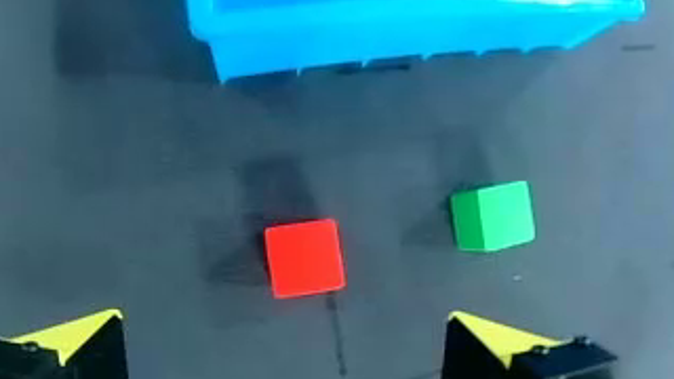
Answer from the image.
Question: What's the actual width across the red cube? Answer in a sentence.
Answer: To fit around the red cube, the fingers should spread 3.1 cm.

